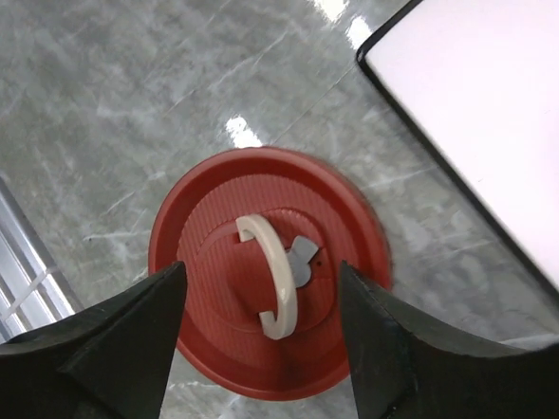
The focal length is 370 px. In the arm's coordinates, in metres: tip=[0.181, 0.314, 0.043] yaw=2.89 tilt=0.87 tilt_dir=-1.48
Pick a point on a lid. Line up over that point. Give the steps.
Lid: at (262, 222)
Where the gripper would land: (272, 266)
Error right in the image ~ 0.000 m
Error up in the image ~ 0.020 m
Image right, in the arm's axes = (cos(yaw), sin(yaw)) = (cos(2.89), sin(2.89)) = (-0.969, 0.249)
Image up, in the arm's axes = (-sin(yaw), cos(yaw)) = (-0.249, -0.969)
Move = error right * image right + error up * image up = 0.000 * (-0.969, 0.249) + 0.020 * (-0.249, -0.969) = (-0.005, -0.019) m
Target = tip + move = (0.181, 0.314) + (-0.005, -0.019) = (0.176, 0.295) m
Distance to move = sqrt((-0.005)**2 + (-0.019)**2) = 0.01965 m
Already lined up (within 0.02 m)? 0.01965 < 0.02, so yes
